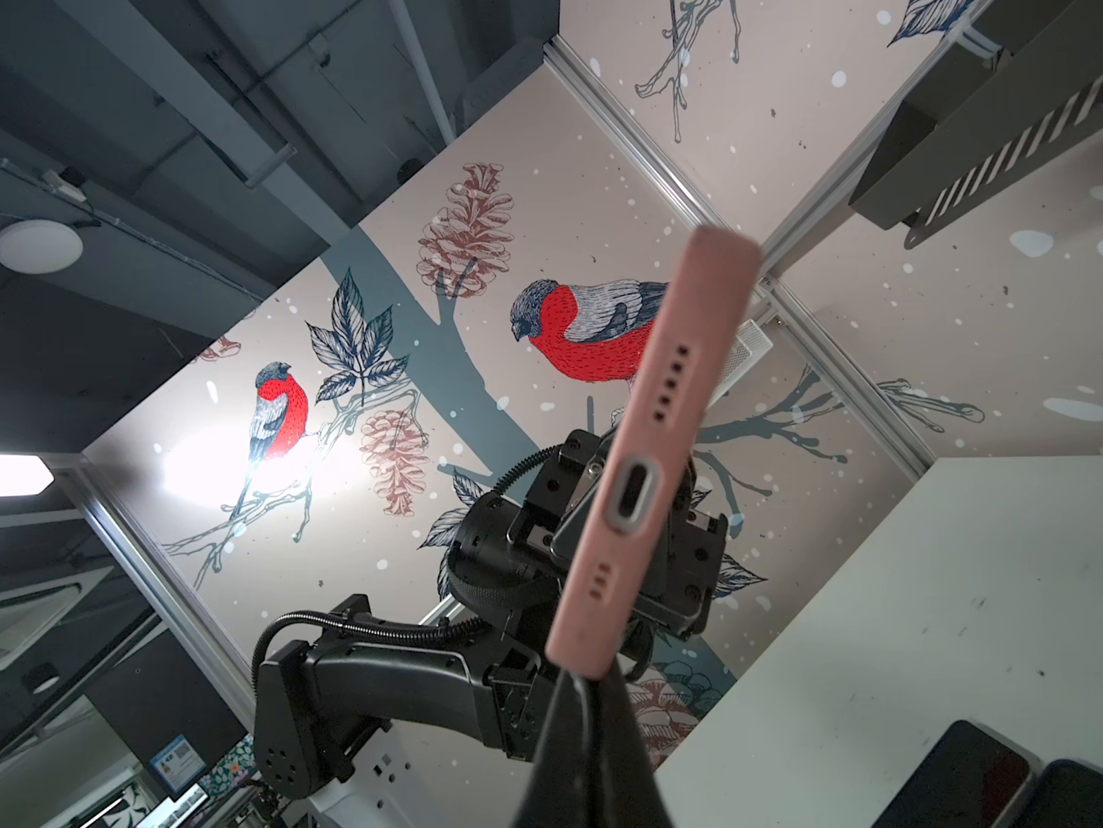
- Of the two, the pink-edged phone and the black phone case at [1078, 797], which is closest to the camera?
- the pink-edged phone
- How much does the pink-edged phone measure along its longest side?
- roughly 2.6 inches
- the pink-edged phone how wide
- roughly 0.4 inches
